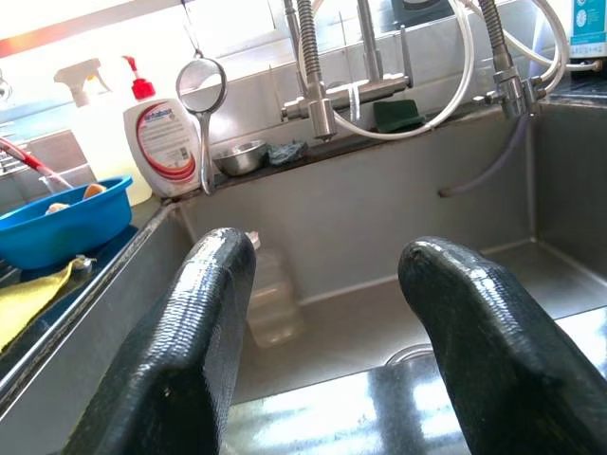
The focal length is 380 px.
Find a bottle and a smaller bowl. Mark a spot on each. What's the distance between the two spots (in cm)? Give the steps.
Bottle: at (161, 130), depth ≈ 52.2 cm
Smaller bowl: at (245, 158), depth ≈ 53.6 cm
Difference in the image plane ≈ 11.8 cm
Depth difference = 53.6 − 52.2 = 1.4 cm
Distance = √(difference in the image plane² + depth difference²) = √(11.8² + 1.4²) = 11.9 cm
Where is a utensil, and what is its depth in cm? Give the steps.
Location: (201, 80)
Edges: (201, 58), (201, 181)
Size in pixels = 181 − 58 = 123 px
True size ≈ 17.6 cm
Depth = focal length × true size / size in pixels = 380 × 17.6 / 123 = 54.4 cm
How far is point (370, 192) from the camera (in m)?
0.560
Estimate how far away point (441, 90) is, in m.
0.575
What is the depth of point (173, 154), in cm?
53.1
